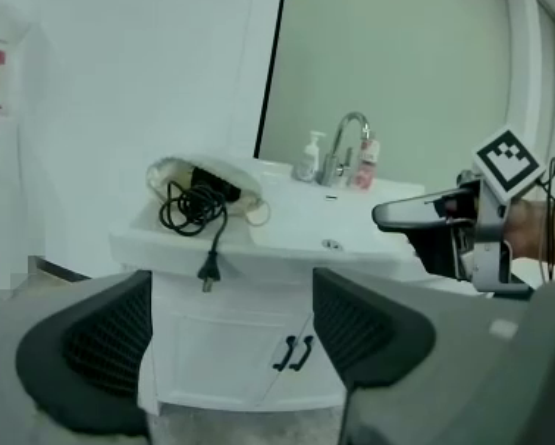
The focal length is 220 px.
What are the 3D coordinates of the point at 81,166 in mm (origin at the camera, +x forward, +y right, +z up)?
(656, -777, 184)

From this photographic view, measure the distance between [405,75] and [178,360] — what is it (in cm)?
131.8

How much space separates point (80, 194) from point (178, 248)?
32.19 inches

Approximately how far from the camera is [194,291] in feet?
1.175

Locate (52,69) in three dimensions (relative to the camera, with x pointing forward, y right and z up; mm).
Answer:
(454, -883, 554)

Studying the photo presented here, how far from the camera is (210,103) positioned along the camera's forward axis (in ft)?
2.078

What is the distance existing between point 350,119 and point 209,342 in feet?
2.321

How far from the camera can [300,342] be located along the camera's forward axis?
0.465m

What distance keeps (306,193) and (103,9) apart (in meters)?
1.015

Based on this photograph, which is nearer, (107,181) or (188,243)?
(188,243)

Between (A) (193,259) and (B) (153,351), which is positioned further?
(B) (153,351)

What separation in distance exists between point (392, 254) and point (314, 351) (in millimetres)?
274

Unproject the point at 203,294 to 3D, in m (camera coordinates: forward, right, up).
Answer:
(0.363, -0.120, -0.125)

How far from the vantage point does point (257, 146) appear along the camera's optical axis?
0.841 m

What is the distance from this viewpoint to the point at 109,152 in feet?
2.132

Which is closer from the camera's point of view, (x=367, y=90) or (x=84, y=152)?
(x=84, y=152)

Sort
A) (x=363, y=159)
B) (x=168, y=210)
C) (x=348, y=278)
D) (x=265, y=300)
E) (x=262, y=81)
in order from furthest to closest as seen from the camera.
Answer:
(x=363, y=159) → (x=262, y=81) → (x=265, y=300) → (x=168, y=210) → (x=348, y=278)

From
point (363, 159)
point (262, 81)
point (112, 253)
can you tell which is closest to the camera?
point (112, 253)

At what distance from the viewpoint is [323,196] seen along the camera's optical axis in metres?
0.735

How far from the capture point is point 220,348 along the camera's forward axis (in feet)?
1.467

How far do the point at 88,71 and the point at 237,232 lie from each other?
832mm

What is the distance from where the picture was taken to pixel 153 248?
272mm

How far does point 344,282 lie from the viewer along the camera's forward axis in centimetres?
8.4
